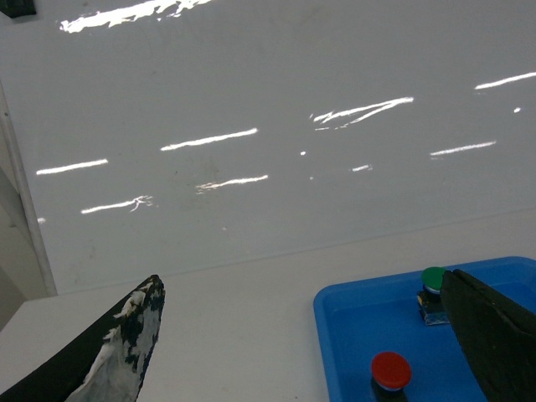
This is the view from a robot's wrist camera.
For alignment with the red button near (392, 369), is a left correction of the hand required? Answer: No
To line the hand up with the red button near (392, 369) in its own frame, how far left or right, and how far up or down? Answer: 107mm right, 239mm down
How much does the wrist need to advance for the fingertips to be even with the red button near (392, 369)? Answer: 126mm
